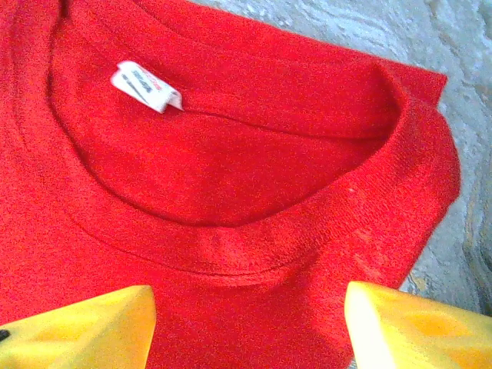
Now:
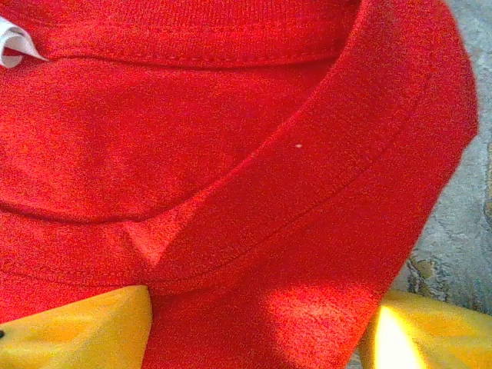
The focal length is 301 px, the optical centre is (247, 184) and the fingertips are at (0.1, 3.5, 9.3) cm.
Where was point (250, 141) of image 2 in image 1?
[321, 182]
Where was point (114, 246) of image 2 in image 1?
[207, 243]
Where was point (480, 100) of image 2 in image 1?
[462, 174]
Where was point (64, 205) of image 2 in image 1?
[181, 209]
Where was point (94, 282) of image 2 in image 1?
[186, 267]
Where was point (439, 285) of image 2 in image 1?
[429, 296]
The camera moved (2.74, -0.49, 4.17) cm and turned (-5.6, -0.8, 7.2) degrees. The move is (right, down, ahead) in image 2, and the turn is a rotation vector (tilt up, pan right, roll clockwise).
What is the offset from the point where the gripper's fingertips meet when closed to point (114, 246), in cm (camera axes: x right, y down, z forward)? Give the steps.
In image 1: (207, 243)
Lens distortion: small
Corrected for the turn = (207, 243) rotated by (5.6, 0.8, -7.2) degrees = (218, 217)
Shift in x = 218 − 114 = 104 px
Pixels from centre = 218 − 247 = -29 px
Depth = (focal length × move right − pixels from centre × move ahead) ÷ shift = (301 × 2.74 − (-29) × 4.17) ÷ 104 = (824.74 − (-120.93)) ÷ 104 = 945.67 ÷ 104 = 9.1 cm
Right of the camera = (x − centre x) × depth ÷ focal length = (114 − 247) × 9.1 ÷ 301 = -4.0 cm
Down from the camera = (y − centre y) × depth ÷ focal length = (246 − 184) × 9.1 ÷ 301 = 1.9 cm
Offset = (right, down, depth) − fingertips = (-4.0, 1.9, 9.1) − (0.1, 3.5, 9.3) = (-4.1, -1.6, -0.2) cm
If I closed now, would that point be between the fingertips? maybe
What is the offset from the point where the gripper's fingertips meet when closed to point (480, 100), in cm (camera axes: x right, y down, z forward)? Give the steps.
In image 1: (462, 174)
Lens distortion: small
Corrected for the turn = (462, 174) rotated by (5.6, 0.8, -7.2) degrees = (466, 116)
Shift in y = 116 − 100 = 16 px
Pixels from centre = 116 − 184 = -68 px
Depth = (focal length × move down − pixels from centre × move ahead) ÷ shift = (301 × (-0.49) − (-68) × 4.17) ÷ 16 = (-147.49 − (-283.56)) ÷ 16 = 136.07 ÷ 16 = 8.5 cm
Right of the camera = (x − centre x) × depth ÷ focal length = (480 − 247) × 8.5 ÷ 301 = 6.6 cm
Down from the camera = (y − centre y) × depth ÷ focal length = (100 − 184) × 8.5 ÷ 301 = -2.4 cm
Offset = (right, down, depth) − fingertips = (6.6, -2.4, 8.5) − (0.1, 3.5, 9.3) = (6.5, -5.9, -0.8) cm
If I closed now, would that point be between the fingertips? no
